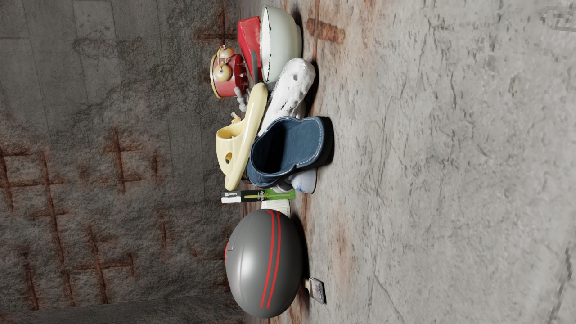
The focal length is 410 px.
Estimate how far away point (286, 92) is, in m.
0.759
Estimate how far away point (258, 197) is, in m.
0.926
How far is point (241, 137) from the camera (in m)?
0.861
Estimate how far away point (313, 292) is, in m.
0.781
